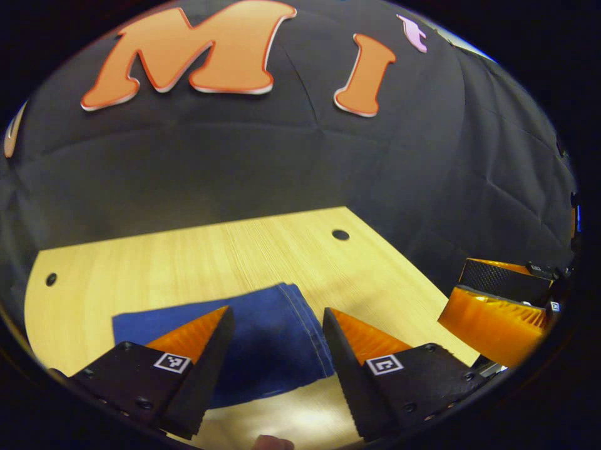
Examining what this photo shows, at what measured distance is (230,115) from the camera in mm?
334

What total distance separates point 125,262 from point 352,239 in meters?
0.67

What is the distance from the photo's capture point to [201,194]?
1.437 feet

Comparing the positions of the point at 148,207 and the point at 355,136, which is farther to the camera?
the point at 355,136

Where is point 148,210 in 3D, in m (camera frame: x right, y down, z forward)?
(-0.376, -0.043, 0.392)

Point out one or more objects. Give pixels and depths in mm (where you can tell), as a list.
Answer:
- black cloth wall [230,162]: 418 mm
- jeans [268,340]
- light wooden table [255,250]: 512 mm

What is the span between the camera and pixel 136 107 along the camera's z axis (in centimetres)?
21.5

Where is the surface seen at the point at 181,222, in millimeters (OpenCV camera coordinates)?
(-317, -10, 467)

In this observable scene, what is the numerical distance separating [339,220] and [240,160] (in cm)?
42.8

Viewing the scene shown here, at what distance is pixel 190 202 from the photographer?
43.7 centimetres

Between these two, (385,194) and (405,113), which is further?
(385,194)

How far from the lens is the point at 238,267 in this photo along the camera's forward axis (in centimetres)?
45.3

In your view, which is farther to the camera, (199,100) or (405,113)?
(405,113)

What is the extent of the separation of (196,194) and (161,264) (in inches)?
8.19

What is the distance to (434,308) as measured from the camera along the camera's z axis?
44.8 cm

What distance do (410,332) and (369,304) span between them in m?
0.15

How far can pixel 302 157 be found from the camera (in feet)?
1.63

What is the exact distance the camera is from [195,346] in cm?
8.0
